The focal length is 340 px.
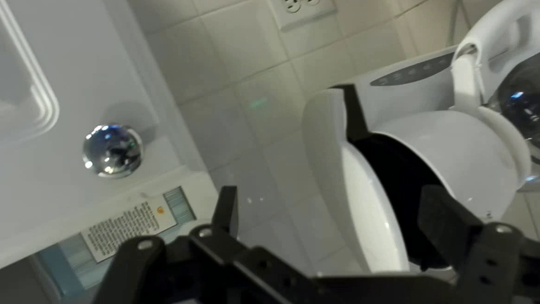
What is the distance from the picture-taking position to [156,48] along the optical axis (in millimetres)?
503

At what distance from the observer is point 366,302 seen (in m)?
0.085

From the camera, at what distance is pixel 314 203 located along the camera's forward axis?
58.0 cm

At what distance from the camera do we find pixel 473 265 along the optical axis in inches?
3.58

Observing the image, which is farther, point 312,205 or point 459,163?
point 312,205

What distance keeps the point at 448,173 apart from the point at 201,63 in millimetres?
387

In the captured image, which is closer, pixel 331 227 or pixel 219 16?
pixel 219 16

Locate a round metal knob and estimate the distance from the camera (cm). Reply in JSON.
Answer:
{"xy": [112, 151], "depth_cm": 18.5}

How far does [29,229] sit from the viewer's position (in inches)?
7.34

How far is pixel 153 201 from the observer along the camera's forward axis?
0.322m

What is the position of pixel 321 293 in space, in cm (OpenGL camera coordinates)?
(1.2, -3.2, -7.8)

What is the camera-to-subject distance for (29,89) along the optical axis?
188 millimetres

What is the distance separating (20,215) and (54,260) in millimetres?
137

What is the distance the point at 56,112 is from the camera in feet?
0.625

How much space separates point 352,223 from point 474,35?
8.32 inches

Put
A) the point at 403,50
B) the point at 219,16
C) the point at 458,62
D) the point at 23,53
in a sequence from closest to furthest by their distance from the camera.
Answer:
the point at 23,53 < the point at 458,62 < the point at 219,16 < the point at 403,50

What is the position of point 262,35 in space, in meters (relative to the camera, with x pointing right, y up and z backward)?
(-0.013, 0.188, -0.554)

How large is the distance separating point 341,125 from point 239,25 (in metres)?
0.316
